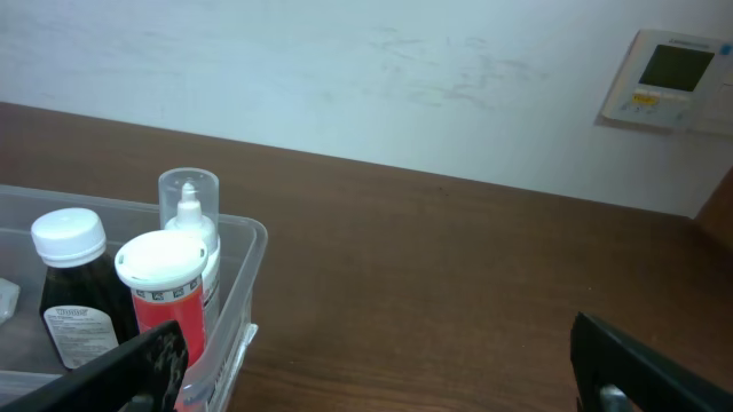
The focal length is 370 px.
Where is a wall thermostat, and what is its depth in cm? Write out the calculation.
Location: (676, 66)
Endpoints: (660, 126), (675, 33)
Size in pixels = √((675 - 660)² + (126 - 33)²) = 94 px
True size ≈ 12.6 cm
Distance from the camera = focal length × true size / size in pixels = 370 × 12.6 / 94 = 49.6 cm
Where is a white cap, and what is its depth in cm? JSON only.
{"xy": [67, 230], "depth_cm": 19.1}
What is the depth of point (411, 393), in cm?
27.0
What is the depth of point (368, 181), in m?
0.564
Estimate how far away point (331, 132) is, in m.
0.603
